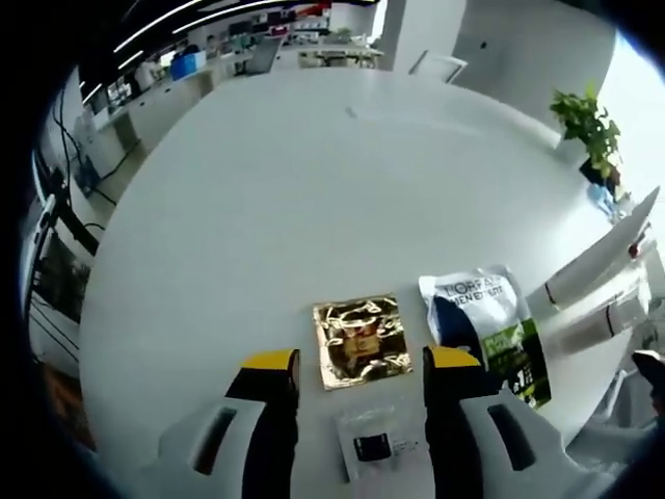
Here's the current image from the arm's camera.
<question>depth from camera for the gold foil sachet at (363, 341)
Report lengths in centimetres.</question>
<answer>about 14.8 cm</answer>
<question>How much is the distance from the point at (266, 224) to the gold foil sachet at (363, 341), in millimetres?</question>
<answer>about 136 mm</answer>
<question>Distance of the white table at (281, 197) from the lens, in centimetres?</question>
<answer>about 21.6 cm</answer>
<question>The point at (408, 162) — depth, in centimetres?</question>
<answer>about 26.9 cm</answer>
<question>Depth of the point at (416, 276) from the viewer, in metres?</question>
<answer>about 0.180 m</answer>
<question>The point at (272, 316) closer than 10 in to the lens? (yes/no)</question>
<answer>yes</answer>
